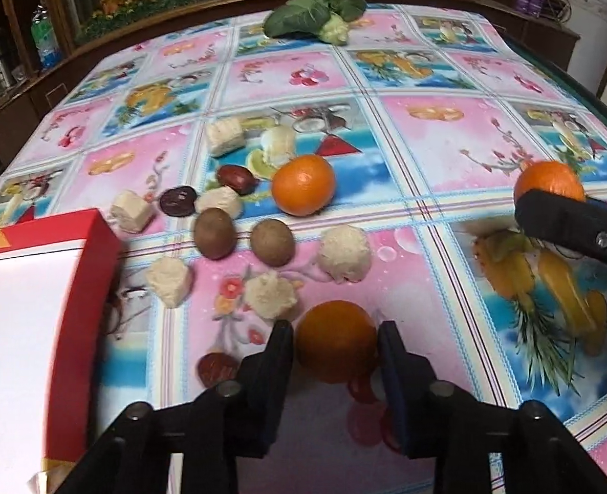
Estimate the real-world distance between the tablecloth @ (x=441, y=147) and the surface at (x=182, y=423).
About 230 mm.
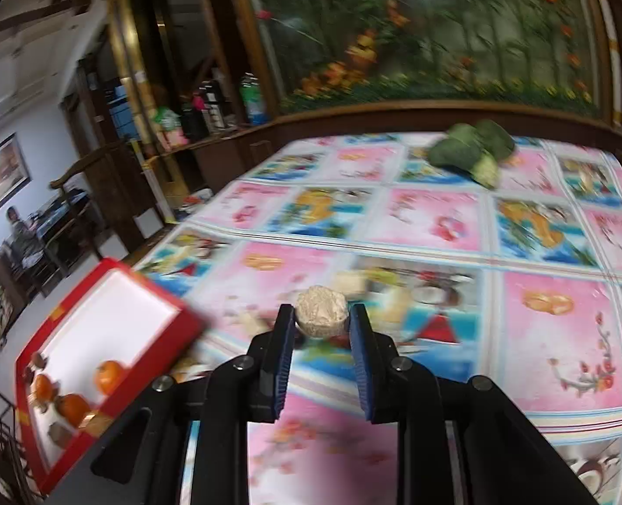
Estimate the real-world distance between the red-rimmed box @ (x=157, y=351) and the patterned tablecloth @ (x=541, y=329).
About 303 mm.
